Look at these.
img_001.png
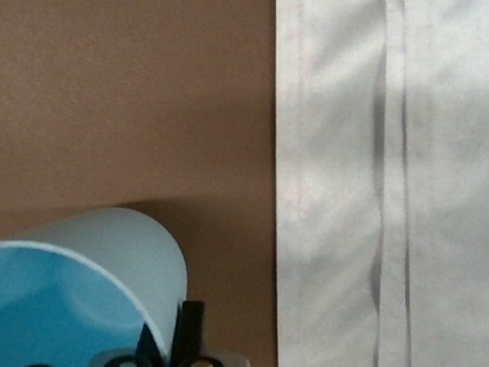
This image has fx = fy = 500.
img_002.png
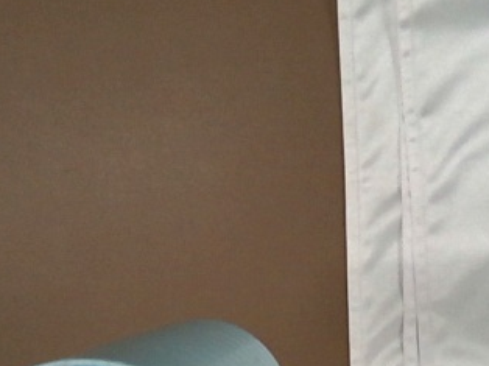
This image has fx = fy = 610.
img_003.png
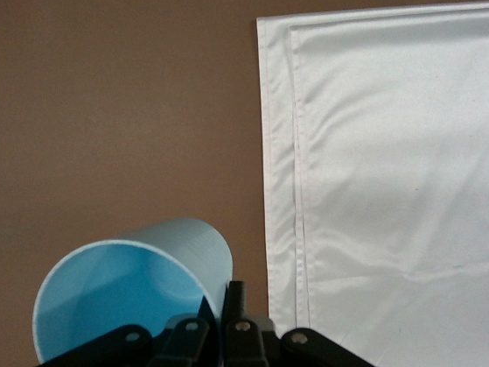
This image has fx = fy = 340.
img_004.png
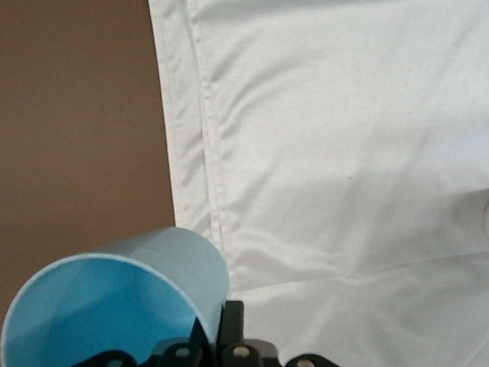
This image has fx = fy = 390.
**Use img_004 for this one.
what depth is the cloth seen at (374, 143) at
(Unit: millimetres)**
461

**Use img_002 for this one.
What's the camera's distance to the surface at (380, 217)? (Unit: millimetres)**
465

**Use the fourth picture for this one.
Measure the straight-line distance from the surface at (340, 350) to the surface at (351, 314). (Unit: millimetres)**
51

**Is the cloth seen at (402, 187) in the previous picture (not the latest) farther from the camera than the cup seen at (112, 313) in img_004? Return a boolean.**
true

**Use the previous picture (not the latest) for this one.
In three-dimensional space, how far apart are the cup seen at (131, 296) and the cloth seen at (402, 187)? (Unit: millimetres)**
404

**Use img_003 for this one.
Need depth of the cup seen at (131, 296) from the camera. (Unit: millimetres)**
196

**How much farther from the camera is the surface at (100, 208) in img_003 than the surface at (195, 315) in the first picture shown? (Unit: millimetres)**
340

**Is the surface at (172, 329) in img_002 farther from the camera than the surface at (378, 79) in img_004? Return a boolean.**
false

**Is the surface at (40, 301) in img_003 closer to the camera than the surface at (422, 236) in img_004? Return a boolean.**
true

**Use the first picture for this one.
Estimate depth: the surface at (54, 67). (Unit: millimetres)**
199

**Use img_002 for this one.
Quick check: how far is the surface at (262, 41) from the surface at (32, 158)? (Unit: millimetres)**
203

